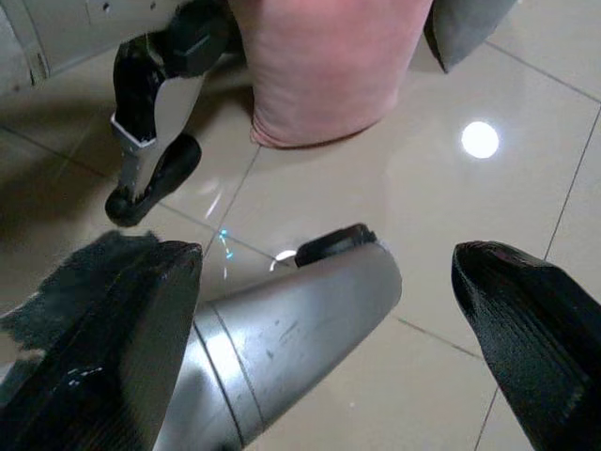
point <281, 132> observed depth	61.3 centimeters
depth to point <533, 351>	7.0 centimeters
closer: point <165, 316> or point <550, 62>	Point <165, 316>
